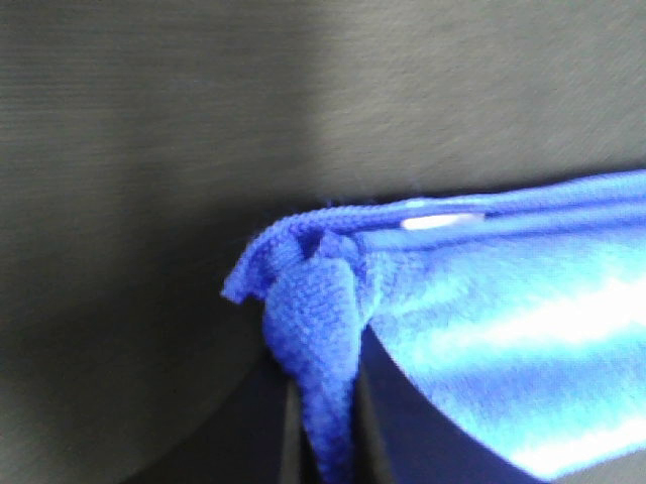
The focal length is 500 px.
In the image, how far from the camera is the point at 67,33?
4.32 inches

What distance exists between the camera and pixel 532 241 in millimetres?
144

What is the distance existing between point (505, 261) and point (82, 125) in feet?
0.373

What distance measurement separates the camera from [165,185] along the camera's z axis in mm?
123

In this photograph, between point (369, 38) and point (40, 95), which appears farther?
point (369, 38)

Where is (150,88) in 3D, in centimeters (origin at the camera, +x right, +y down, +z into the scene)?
(-4.0, -3.1, 11.7)

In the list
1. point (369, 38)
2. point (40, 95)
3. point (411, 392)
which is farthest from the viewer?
point (369, 38)

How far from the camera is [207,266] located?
0.130m

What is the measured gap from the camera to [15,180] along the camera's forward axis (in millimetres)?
113

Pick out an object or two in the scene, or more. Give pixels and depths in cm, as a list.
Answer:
- small white tag (439, 220): 13.5 cm
- towel (317, 334): 8.4 cm

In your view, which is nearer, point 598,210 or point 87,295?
point 87,295

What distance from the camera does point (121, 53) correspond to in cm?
11.4

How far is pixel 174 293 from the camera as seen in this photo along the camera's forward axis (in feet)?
0.422

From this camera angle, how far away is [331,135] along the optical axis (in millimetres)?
134

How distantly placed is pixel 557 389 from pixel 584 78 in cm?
9.4

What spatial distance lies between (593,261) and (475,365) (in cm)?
4.6

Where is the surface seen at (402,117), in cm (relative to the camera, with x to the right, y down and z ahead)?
(2.3, -2.9, 13.9)

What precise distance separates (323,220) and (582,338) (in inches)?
3.44
